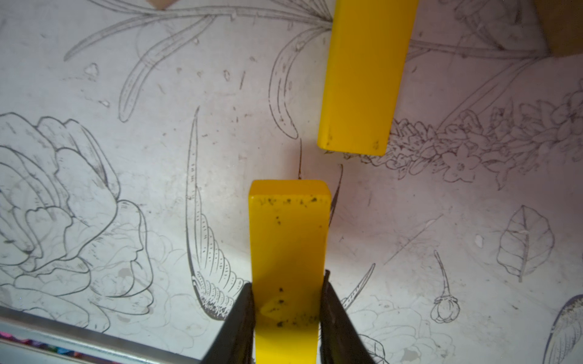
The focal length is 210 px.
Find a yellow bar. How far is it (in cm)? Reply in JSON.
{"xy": [288, 205], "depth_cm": 7.3}
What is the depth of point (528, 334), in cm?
14.3
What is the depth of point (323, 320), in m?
0.084
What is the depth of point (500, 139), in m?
0.107
